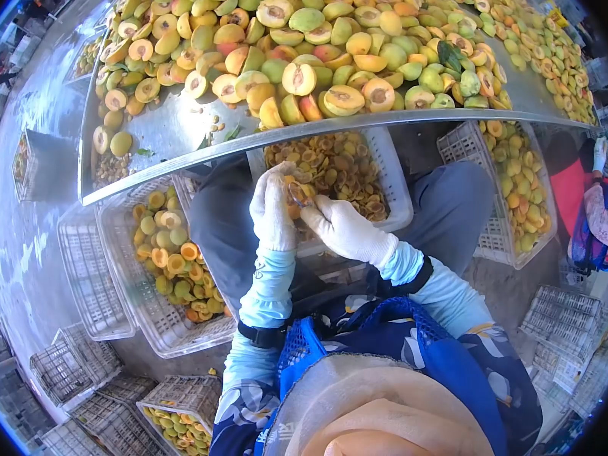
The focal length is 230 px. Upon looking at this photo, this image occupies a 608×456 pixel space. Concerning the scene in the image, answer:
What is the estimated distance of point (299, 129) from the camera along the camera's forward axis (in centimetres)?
34.9

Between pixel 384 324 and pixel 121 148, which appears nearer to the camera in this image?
pixel 384 324

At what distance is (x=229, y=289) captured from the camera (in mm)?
408

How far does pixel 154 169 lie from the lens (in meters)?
0.356

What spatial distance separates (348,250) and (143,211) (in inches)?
28.33

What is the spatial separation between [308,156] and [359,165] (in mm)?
147

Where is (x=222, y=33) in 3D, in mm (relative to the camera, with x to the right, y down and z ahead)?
(-144, -352, 294)

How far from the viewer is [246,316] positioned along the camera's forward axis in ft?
1.092

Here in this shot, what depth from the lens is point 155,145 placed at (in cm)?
40.0

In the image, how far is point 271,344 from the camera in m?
0.336

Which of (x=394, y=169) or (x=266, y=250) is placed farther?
(x=394, y=169)

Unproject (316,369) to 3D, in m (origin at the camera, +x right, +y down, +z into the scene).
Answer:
(0.014, 0.147, 0.211)

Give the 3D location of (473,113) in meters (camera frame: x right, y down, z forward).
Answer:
(0.344, -0.223, 0.334)

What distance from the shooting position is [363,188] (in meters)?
0.626

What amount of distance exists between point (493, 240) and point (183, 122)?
95.0 cm

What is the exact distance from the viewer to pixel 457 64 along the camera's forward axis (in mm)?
313

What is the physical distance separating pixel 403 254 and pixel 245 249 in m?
0.251

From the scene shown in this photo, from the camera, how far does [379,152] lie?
1.871ft

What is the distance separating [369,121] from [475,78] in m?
0.261

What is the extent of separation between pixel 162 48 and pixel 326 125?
37.6 centimetres

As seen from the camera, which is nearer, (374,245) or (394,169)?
(374,245)
